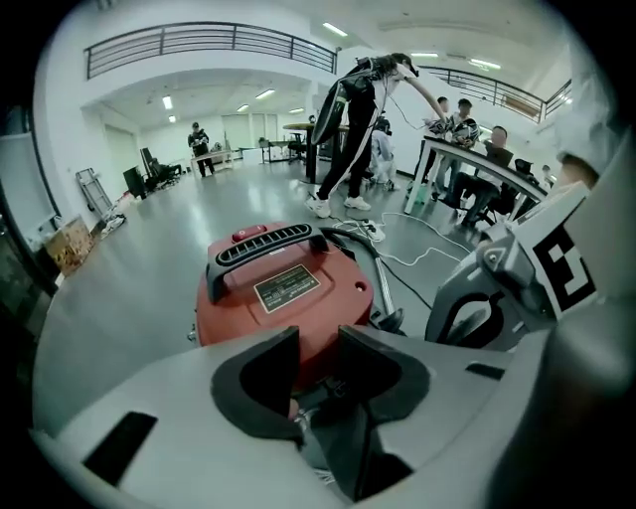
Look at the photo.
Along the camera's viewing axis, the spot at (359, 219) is 1245 millimetres out.
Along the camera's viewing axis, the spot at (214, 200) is 1562 millimetres out.
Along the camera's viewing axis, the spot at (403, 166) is 3299 millimetres out.
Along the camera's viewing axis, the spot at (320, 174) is 2516 millimetres out.
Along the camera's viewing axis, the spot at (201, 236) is 982 millimetres out.
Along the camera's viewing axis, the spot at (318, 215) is 1209 millimetres out.
